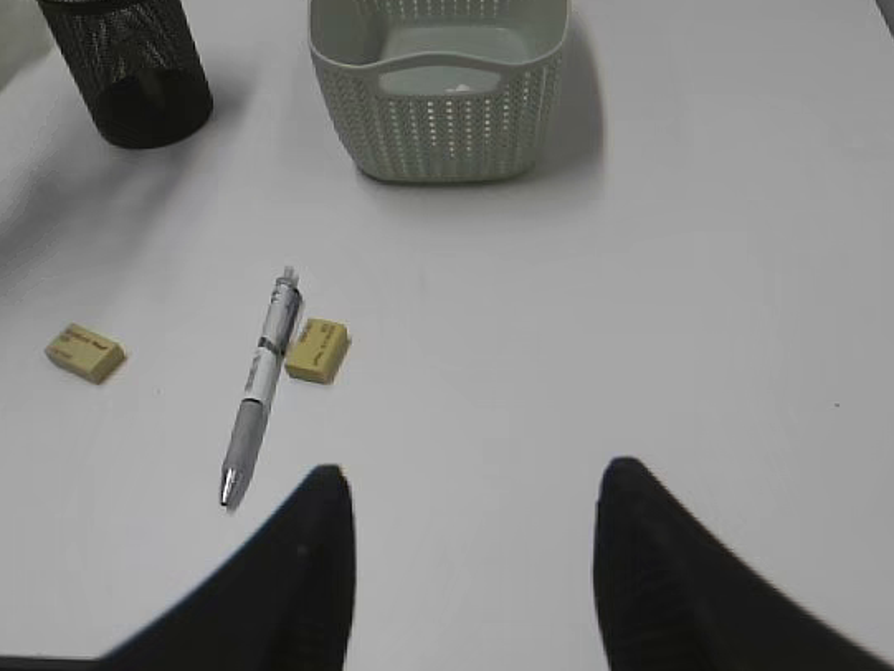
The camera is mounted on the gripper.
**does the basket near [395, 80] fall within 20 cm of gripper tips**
No

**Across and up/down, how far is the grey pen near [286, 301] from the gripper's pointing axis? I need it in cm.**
9.6 cm to the left; 7.9 cm down

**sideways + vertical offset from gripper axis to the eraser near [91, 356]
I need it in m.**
0.187 m to the left; 0.095 m down

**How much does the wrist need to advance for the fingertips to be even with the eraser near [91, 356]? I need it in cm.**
Roughly 27.5 cm

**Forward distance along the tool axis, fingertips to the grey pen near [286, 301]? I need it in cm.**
Roughly 30.6 cm

